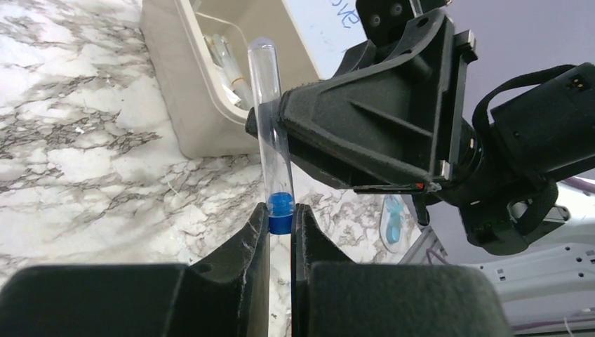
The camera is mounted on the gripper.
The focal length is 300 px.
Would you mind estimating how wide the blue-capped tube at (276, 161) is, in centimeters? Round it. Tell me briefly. Width-wise, the blue-capped tube at (276, 161) comes in at 1 cm.
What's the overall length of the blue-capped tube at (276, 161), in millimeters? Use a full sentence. Lengthwise, the blue-capped tube at (276, 161) comes in at around 81 mm.
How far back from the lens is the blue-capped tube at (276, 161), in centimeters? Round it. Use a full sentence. In camera coordinates, the blue-capped tube at (276, 161) has a depth of 13 cm.
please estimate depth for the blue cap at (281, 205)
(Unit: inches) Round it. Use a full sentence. The camera sees the blue cap at (281, 205) at a depth of 5 in.
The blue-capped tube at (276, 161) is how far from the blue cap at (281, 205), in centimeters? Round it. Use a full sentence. Measured point to point, the blue cap at (281, 205) and the blue-capped tube at (276, 161) are 2 cm apart.
